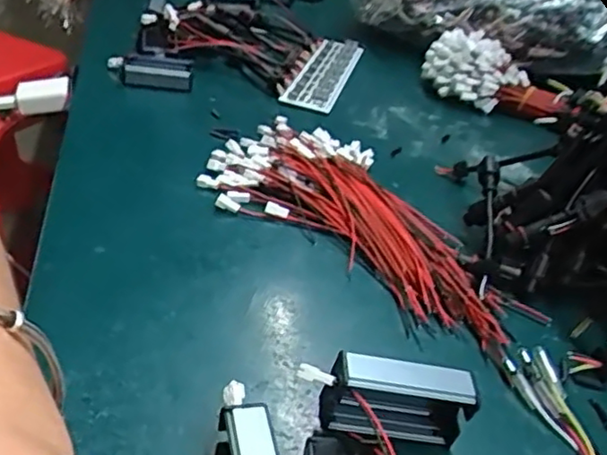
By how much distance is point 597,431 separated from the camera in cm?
26.0

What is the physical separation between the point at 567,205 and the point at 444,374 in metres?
0.136

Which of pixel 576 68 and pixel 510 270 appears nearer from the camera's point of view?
pixel 510 270

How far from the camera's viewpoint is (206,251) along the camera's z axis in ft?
1.080

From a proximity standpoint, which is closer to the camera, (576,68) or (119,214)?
(119,214)

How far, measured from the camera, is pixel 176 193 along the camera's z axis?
37.4cm

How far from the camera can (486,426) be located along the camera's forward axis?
0.828ft

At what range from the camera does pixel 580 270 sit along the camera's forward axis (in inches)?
12.56

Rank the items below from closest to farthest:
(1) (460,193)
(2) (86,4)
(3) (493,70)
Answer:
(1) (460,193), (3) (493,70), (2) (86,4)

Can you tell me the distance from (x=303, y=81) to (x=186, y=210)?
20.2cm

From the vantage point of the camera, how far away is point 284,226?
0.358 metres

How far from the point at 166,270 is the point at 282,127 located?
0.160m

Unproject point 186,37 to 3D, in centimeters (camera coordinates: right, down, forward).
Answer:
(-10.1, -16.4, 55.5)

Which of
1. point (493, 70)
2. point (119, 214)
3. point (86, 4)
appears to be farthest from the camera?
point (86, 4)

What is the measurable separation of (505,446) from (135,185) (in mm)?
245

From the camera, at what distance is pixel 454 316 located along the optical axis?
0.996 feet

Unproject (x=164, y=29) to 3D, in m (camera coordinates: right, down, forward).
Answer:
(-0.120, -0.172, 0.558)

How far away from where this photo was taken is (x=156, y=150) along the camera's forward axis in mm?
419

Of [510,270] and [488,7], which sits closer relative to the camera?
[510,270]

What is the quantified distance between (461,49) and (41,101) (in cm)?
38.3

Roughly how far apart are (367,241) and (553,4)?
31.1cm

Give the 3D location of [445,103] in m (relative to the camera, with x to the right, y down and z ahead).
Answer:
(0.118, -0.103, 0.538)

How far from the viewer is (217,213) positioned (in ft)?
1.179
